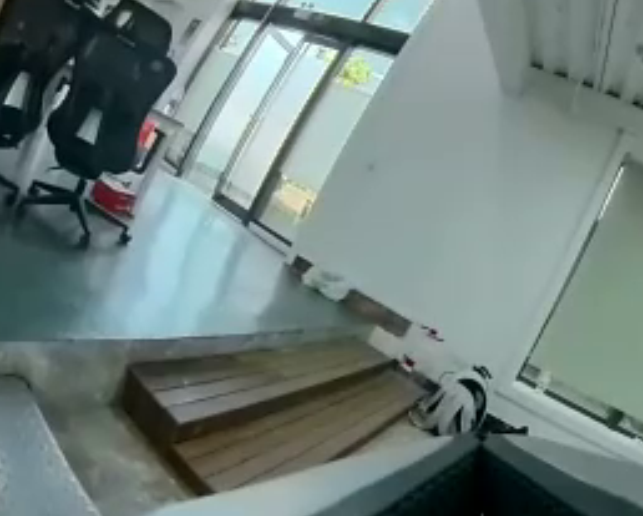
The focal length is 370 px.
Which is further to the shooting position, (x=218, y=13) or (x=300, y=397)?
(x=218, y=13)

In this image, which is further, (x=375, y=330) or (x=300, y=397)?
(x=375, y=330)

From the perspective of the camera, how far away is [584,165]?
244.7cm

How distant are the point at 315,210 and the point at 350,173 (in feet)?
1.646

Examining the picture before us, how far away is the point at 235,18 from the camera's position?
5.660 m

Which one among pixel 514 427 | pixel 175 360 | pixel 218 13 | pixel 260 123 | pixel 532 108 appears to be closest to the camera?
pixel 175 360

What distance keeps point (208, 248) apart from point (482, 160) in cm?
232.3

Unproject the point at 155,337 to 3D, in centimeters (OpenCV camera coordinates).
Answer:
(-66.7, 30.7, 157.0)

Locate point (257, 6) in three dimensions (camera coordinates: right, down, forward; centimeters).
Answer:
(-119.2, -368.9, 537.1)

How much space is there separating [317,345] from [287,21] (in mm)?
4502

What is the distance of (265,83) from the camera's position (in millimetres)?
5054

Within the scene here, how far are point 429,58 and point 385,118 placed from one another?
2.454 ft

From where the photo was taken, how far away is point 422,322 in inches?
120.97

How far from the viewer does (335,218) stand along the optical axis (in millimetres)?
3679

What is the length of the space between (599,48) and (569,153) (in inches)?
35.12

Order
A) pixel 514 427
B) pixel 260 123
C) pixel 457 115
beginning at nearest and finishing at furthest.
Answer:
pixel 514 427 → pixel 457 115 → pixel 260 123

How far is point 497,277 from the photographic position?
2771 millimetres

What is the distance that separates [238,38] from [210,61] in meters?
0.558

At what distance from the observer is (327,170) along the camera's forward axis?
13.753 feet

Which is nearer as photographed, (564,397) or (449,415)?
(449,415)

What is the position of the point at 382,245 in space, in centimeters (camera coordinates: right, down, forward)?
(52.6, -11.1, 336.1)

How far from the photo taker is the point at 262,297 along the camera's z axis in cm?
261.1

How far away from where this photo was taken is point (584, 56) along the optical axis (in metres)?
2.107
